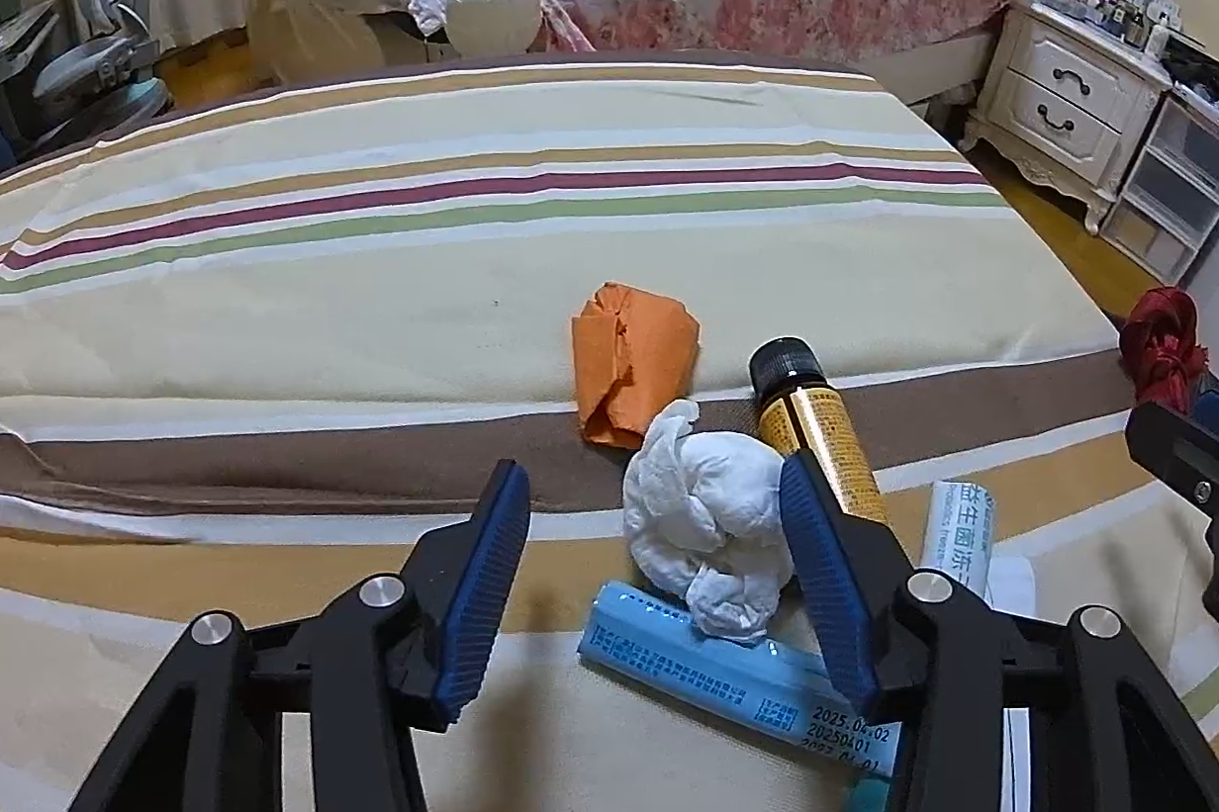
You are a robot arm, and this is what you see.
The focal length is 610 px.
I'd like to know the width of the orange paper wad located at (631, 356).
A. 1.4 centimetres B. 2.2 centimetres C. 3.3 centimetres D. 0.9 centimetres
C
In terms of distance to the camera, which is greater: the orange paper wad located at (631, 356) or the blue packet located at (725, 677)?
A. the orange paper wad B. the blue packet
A
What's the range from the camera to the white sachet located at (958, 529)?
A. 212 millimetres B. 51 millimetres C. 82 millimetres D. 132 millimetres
D
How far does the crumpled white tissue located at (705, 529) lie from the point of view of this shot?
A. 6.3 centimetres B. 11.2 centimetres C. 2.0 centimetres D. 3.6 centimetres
B
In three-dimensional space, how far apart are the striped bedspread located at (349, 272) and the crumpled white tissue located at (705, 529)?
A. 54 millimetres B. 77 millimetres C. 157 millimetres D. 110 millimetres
C
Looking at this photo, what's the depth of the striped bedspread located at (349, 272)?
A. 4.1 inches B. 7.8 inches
B
